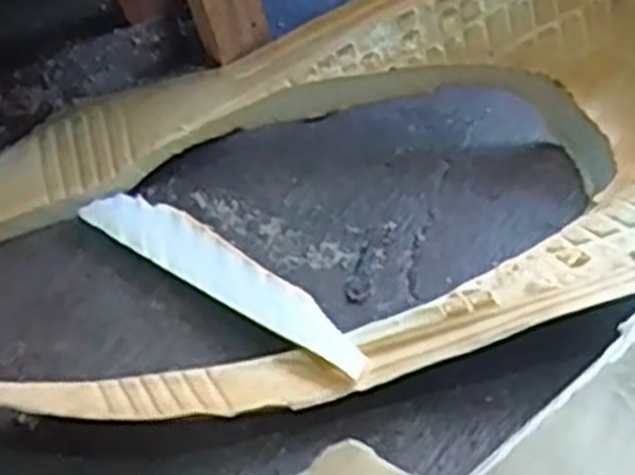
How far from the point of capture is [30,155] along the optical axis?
0.76 m

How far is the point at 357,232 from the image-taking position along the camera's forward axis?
2.542 feet

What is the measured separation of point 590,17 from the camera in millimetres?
793

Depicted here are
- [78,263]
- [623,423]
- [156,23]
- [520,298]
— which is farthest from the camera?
[156,23]

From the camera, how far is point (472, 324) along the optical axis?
2.158 ft

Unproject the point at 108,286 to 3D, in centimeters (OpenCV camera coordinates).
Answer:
(-16.1, 3.8, 73.6)

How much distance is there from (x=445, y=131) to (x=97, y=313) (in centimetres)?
34.6

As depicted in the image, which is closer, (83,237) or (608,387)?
(608,387)

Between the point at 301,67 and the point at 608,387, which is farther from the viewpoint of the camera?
the point at 301,67

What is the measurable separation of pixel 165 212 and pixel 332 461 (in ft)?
1.34

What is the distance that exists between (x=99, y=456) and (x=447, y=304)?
0.26m

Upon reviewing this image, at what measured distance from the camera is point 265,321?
69.5 cm

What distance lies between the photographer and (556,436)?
1.635 ft

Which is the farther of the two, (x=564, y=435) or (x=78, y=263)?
(x=78, y=263)

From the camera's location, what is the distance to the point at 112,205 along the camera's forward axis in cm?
78.3

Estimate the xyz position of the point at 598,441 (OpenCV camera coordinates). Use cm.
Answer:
(14.4, 10.5, 49.1)

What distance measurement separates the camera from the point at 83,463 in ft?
2.08

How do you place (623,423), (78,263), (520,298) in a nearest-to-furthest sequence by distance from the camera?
(623,423) < (520,298) < (78,263)

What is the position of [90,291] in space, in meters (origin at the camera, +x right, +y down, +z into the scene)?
(-0.174, 0.042, 0.733)

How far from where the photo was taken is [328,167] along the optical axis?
2.715ft

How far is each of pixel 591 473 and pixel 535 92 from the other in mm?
414

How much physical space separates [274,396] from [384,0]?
35.8 cm

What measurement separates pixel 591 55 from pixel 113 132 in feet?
1.33
